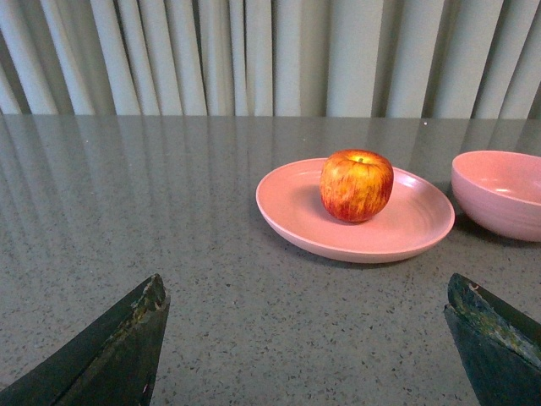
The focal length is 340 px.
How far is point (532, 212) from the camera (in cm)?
27.3
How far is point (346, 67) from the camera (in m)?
0.667
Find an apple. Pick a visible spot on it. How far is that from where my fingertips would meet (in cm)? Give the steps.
Where the fingertips would meet: at (299, 278), depth ≈ 10.2 cm
Apple: at (355, 185), depth ≈ 30.1 cm
Forward = object depth - fingertip depth = 30.1 - 10.2 = 19.9 cm
Right of the fingertips ≈ 6.7 cm
Down from the fingertips ≈ -4.1 cm
Distance = sqrt(forward^2 + right^2 + down^2) = sqrt(19.9^2 + 6.7^2 + (-4.1)^2) = 21.4 cm
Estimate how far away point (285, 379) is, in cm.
19.7
